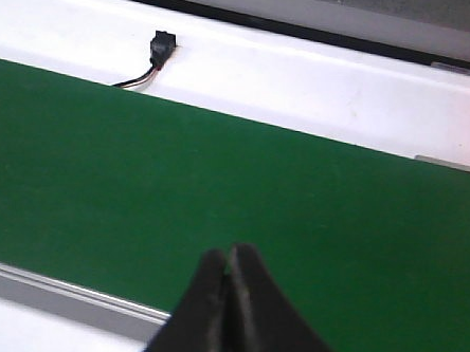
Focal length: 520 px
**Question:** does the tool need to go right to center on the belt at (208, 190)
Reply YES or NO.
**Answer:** NO.

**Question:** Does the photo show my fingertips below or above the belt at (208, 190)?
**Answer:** The fingertips appear below the belt at (208, 190) in the photo.

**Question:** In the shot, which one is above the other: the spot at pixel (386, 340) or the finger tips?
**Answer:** The finger tips appear above the spot at pixel (386, 340) in the shot.

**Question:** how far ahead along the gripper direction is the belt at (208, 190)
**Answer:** Estimated 206mm.

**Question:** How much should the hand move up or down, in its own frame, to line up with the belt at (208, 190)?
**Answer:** Move 74mm down.

